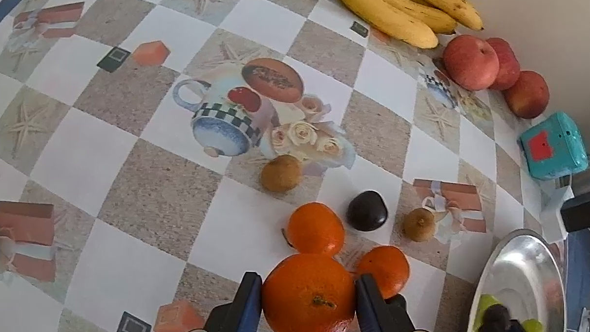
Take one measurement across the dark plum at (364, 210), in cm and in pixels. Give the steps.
True span ≈ 2.7 cm
Opposite edges: (357, 195), (374, 230)
Span in the image = √((374 - 357)² + (230 - 195)²) = 39 px
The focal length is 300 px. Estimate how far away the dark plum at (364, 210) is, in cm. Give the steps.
Distance = focal length · true span / span in the image = 300 · 2.7 / 39 = 20.8 cm
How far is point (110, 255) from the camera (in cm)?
15.2
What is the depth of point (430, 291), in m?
0.225
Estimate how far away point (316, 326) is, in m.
0.106
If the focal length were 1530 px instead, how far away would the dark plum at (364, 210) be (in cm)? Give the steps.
Distance = focal length · true span / span in the image = 1530 · 2.7 / 39 = 105.9 cm
